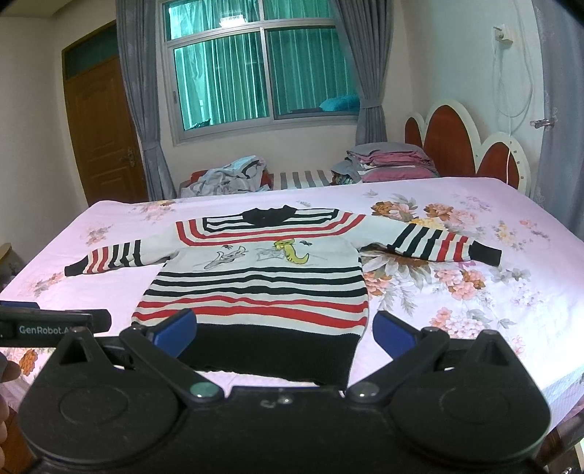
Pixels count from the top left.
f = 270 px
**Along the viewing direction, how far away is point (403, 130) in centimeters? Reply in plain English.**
About 204.2 centimetres.

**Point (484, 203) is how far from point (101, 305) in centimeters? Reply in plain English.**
109.1 centimetres

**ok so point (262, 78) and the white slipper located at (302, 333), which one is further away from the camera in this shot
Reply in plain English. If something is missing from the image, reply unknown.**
unknown

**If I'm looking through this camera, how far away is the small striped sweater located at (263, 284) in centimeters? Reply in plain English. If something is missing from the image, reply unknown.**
That's 50.1 centimetres.

